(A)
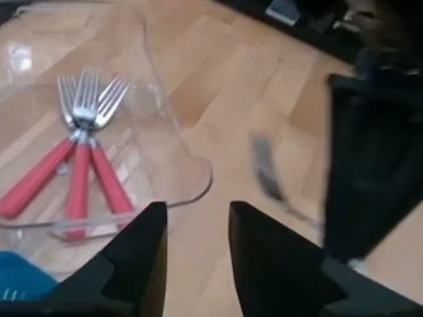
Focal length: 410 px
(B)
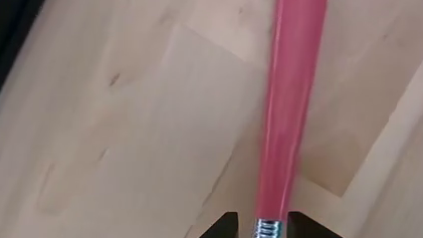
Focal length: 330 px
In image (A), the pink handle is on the left.
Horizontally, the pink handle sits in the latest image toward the right.
